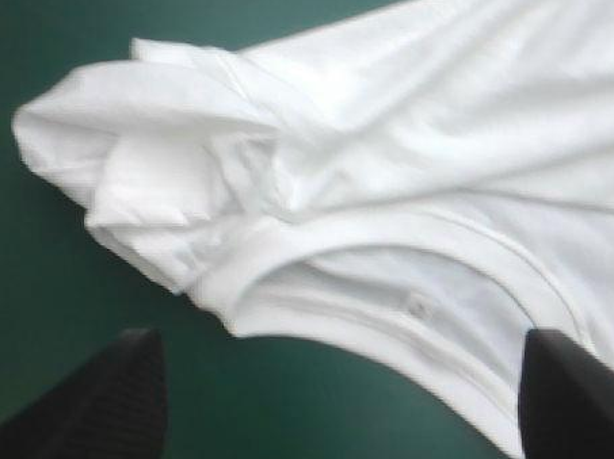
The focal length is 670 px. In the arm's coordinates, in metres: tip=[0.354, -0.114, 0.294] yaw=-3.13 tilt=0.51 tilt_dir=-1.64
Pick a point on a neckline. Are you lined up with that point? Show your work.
Neckline: at (427, 232)
Going straight down, the gripper lands at: (327, 328)
Error right in the image ~ 0.051 m
Error up in the image ~ 0.045 m
Image right, in the arm's axes = (cos(yaw), sin(yaw)) = (cos(-3.13), sin(-3.13)) = (-1.000, -0.012)
Image up, in the arm's axes = (-sin(yaw), cos(yaw)) = (0.012, -1.000)
Move = error right * image right + error up * image up = 0.051 * (-1.000, -0.012) + 0.045 * (0.012, -1.000) = (-0.050, -0.046) m
Target = tip + move = (0.354, -0.114) + (-0.050, -0.046) = (0.304, -0.160) m
Distance to move = sqrt((-0.050)**2 + (-0.046)**2) = 0.068 m
Lined up (within 0.02 m)? 0.068 >= 0.02, so no
